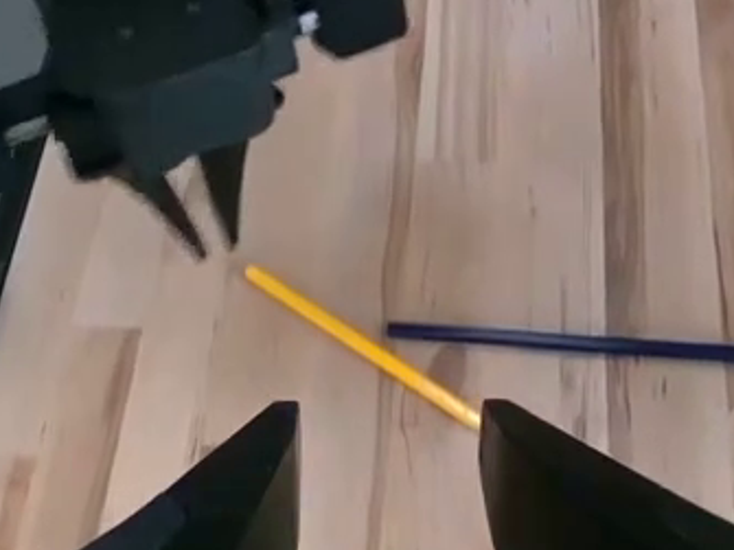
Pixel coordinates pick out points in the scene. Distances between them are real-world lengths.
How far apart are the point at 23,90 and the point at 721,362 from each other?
27.6 centimetres

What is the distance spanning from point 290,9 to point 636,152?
19.8 centimetres

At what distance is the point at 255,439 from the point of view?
0.088 meters

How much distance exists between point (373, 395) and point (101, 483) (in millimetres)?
136

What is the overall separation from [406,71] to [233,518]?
1.137 ft

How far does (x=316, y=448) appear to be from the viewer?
310 millimetres

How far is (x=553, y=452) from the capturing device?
0.086 metres

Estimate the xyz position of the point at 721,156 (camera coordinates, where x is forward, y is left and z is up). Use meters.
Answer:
(0.325, -0.157, 0.052)

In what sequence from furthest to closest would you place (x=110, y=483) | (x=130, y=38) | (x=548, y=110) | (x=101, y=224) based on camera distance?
(x=101, y=224) → (x=548, y=110) → (x=110, y=483) → (x=130, y=38)

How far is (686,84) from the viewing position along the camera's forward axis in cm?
34.4

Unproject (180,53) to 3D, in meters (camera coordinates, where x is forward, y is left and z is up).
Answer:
(0.190, 0.050, 0.059)

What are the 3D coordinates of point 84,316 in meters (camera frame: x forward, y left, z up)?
(0.368, 0.149, -0.022)

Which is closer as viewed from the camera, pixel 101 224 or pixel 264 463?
pixel 264 463

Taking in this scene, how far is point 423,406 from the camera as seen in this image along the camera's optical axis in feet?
1.010

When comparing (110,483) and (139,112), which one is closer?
(139,112)

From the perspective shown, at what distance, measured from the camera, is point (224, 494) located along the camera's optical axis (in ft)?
0.234

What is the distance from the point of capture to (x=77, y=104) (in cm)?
22.5

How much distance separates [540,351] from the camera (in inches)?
12.08

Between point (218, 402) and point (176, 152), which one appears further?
point (218, 402)

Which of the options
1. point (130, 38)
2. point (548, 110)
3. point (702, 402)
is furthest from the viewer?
point (548, 110)

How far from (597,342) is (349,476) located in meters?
0.118

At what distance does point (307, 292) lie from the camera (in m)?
0.344

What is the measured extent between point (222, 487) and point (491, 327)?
25.3cm
